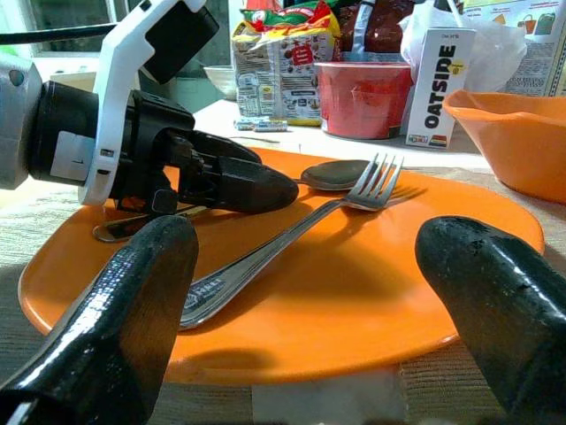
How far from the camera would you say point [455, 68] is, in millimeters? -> 345 mm
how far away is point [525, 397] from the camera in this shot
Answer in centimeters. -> 6.4 cm
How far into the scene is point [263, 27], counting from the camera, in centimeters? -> 50.9 cm
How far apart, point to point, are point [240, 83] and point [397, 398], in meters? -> 0.475 m
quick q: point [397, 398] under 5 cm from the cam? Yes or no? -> no
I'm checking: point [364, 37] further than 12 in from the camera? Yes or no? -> yes
